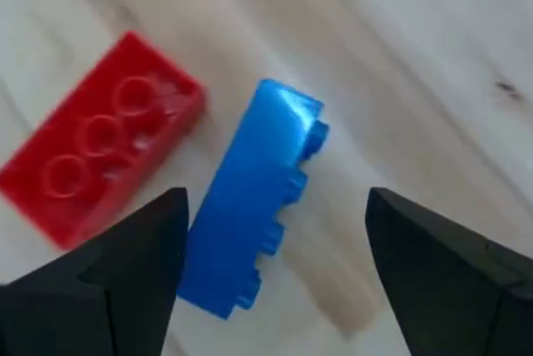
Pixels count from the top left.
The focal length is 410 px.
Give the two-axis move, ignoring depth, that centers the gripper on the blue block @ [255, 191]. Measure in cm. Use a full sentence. Lining the jaws up with the blue block @ [255, 191] requires a translation of 0.7 cm to the left and 0.4 cm up.
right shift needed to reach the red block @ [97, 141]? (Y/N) N
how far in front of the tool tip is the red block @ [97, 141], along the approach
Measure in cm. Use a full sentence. Projected onto the approach axis, the distance from the fingertips to the red block @ [97, 141] comes to 1.7 cm.
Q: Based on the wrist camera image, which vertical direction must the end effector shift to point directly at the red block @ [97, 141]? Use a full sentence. The gripper, to aim squarely at the red block @ [97, 141], must move in the image up.
